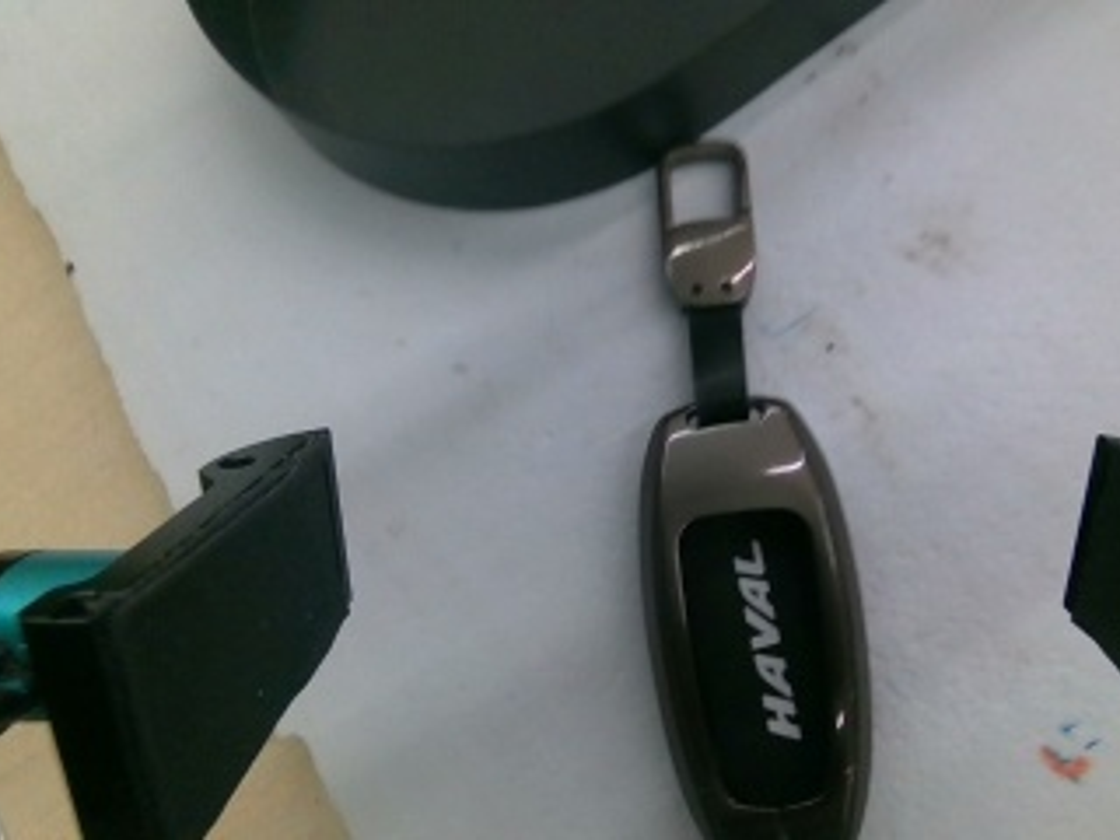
Does the metal clip exceed the width that fits between gripper fingers opened to 2 inches?
[A] No
[B] Yes
=> A
In the image, going from the key fob to the metal clip, is the direction up or down?
[A] down
[B] up
=> B
Considering only horizontal position, should the key fob be moved right or left to be centred in the frame?
[A] right
[B] left
=> B
